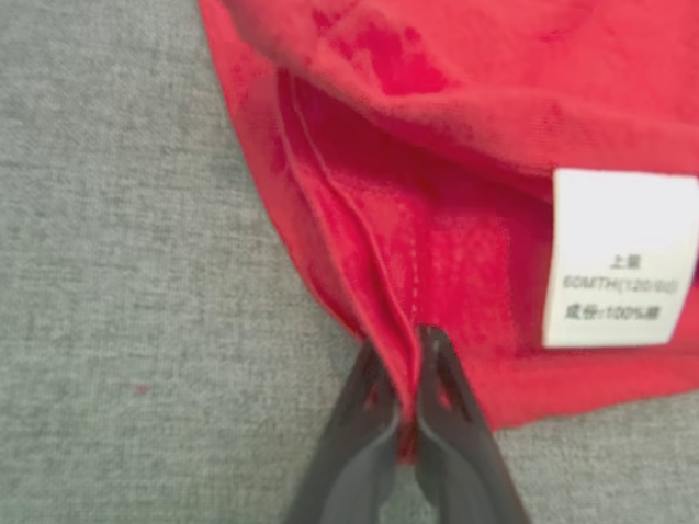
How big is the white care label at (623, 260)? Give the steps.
Actual size ≈ 3.3 cm
Edges: (617, 347), (630, 172)
Size in pixels = √((630 − 617)² + (347 − 172)²) = 175 px
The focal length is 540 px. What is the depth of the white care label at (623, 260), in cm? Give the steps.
Distance = focal length × actual size ÷ size in pixels = 540 × 3.3 ÷ 175 = 10.2 cm
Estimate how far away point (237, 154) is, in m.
0.105
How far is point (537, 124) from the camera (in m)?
0.098
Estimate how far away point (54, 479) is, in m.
0.082
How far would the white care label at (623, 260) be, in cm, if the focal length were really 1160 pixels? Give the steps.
Distance = focal length × actual size ÷ size in pixels = 1160 × 3.3 ÷ 175 = 21.9 cm
